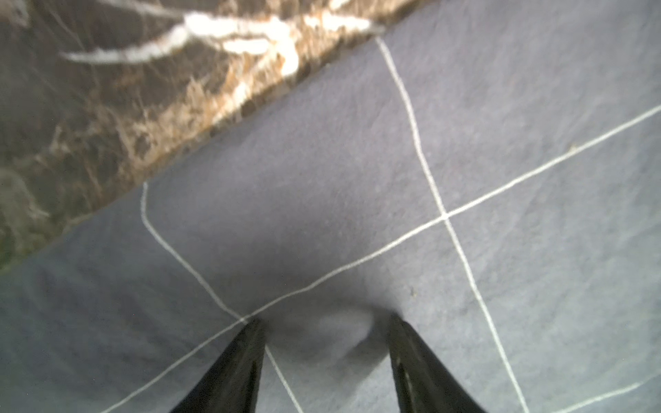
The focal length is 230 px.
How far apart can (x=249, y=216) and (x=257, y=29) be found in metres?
0.058

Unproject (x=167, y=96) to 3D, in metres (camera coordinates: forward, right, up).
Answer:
(0.079, -0.054, 0.034)

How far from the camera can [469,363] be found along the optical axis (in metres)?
0.090

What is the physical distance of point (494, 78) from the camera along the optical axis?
7.3 centimetres

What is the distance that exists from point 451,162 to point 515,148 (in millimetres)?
21

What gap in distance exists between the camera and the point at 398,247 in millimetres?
82

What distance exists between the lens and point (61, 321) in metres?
0.092

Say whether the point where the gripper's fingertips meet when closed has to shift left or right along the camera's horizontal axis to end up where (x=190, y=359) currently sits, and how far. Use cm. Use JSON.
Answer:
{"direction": "left", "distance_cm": 5.6}

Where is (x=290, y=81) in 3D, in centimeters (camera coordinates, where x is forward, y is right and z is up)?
(7.7, -1.2, 3.8)

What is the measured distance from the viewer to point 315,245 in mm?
82

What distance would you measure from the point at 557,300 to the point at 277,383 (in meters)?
0.113

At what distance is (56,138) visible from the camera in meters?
0.083

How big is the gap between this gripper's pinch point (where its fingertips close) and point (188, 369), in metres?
0.059

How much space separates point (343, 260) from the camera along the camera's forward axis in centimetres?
8.3

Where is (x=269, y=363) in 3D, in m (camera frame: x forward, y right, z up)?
(0.093, -0.023, -0.061)

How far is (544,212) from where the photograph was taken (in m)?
0.080

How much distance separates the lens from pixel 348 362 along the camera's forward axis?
0.303ft

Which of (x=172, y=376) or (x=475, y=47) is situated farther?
(x=172, y=376)

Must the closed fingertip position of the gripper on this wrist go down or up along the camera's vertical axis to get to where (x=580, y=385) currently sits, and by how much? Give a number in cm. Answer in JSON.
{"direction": "down", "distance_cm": 1.8}

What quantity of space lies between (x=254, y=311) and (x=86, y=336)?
0.230ft

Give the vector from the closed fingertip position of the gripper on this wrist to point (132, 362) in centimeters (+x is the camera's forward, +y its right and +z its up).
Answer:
(0.0, -8.0, -1.2)

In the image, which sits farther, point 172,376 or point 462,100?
point 172,376

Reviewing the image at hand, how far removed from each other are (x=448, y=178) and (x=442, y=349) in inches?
2.47
